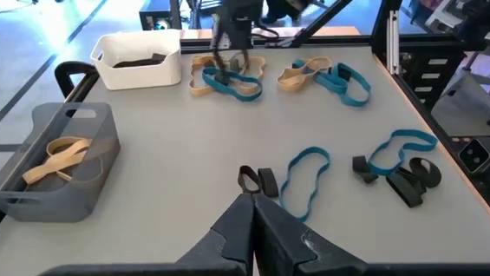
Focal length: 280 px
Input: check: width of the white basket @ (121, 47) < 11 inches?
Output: Yes.
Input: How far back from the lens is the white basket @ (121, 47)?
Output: Depth: 28.3 inches.
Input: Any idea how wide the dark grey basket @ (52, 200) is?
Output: About 8.3 inches, judging by the image.
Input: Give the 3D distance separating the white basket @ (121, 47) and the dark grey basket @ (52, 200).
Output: Roughly 19.5 inches.
